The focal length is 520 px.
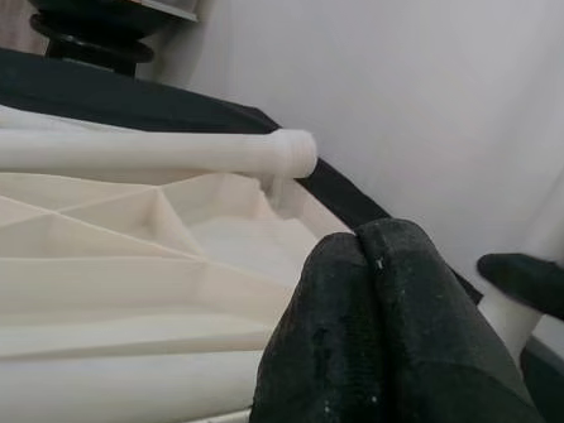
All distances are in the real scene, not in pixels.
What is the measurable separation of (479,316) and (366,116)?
703 millimetres

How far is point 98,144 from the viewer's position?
1.333 ft

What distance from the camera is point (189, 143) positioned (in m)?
0.450

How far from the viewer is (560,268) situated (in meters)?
0.290

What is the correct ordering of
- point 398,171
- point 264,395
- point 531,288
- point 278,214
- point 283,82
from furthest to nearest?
point 283,82, point 398,171, point 278,214, point 531,288, point 264,395

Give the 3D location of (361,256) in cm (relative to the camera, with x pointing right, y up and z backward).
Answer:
(1.3, -0.7, -8.1)

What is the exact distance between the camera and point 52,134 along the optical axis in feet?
1.293

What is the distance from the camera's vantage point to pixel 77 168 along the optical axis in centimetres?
39.9

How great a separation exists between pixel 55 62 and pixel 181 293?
577mm

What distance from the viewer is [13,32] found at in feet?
4.328

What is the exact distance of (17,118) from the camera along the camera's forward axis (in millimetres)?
413

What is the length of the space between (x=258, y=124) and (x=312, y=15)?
0.677ft

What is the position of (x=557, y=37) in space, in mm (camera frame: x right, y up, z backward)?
(294, 186, -521)

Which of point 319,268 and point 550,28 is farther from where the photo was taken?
point 550,28

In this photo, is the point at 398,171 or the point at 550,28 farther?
the point at 398,171

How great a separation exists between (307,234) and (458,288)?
1.328 feet

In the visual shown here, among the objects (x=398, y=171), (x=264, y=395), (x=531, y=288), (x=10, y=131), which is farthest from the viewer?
(x=398, y=171)

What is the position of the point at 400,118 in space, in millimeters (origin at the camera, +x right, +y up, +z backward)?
(164, 129, -697)

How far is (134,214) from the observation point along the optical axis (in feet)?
1.269

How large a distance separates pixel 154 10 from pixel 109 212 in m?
0.844

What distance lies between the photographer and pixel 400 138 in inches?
27.33

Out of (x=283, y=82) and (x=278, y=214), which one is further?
(x=283, y=82)

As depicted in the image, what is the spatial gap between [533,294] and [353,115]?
20.25 inches
